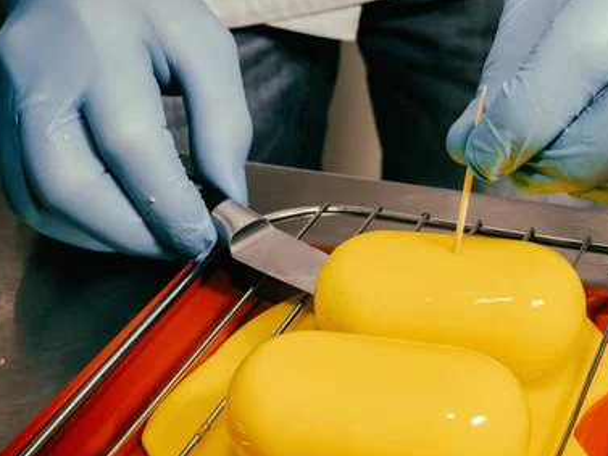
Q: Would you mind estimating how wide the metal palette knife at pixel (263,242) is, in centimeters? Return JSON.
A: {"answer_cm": 2.0}
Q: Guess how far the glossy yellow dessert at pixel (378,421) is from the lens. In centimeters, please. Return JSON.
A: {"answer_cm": 49.0}
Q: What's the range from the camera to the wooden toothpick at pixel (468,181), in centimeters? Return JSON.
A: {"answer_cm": 55.4}
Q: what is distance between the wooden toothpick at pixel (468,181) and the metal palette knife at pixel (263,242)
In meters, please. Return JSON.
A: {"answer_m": 0.102}
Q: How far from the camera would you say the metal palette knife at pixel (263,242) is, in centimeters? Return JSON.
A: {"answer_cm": 59.6}
